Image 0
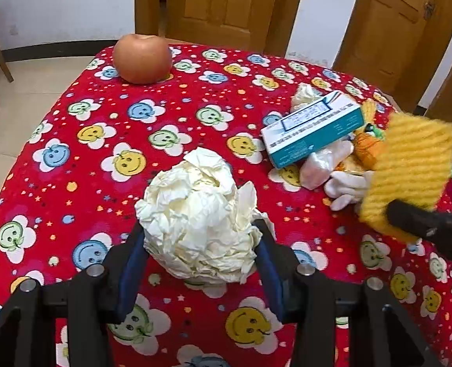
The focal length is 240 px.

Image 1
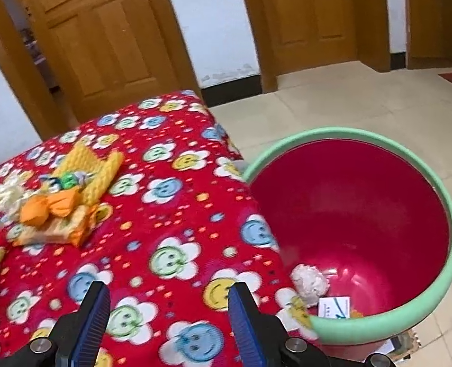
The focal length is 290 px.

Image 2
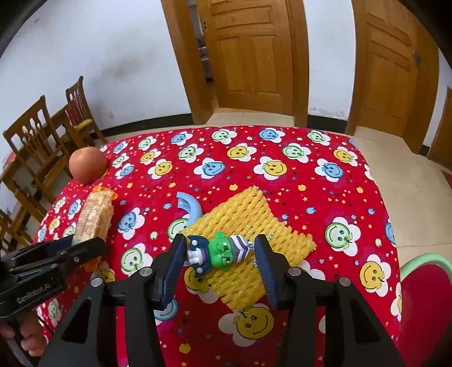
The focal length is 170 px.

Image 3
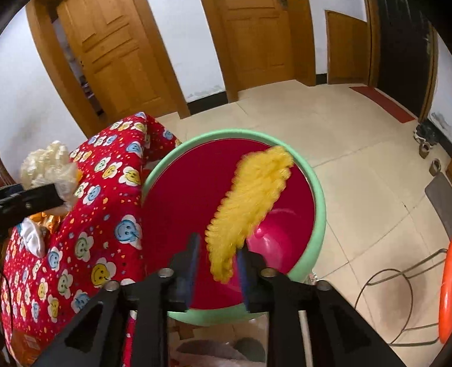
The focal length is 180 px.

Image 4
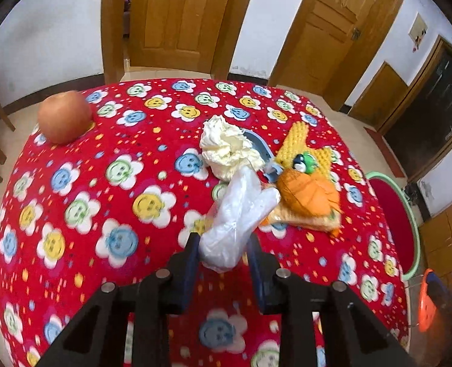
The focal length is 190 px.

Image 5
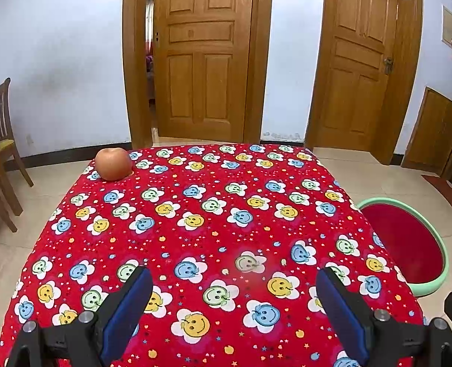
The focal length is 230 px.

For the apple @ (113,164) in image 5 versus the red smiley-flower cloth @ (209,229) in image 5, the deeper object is the apple.
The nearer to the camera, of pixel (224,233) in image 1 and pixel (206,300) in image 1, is pixel (206,300) in image 1.
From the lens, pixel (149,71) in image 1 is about 1632mm away.
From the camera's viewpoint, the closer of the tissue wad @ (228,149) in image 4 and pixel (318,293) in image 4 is pixel (318,293) in image 4.
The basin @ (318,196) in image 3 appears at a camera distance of 155mm.
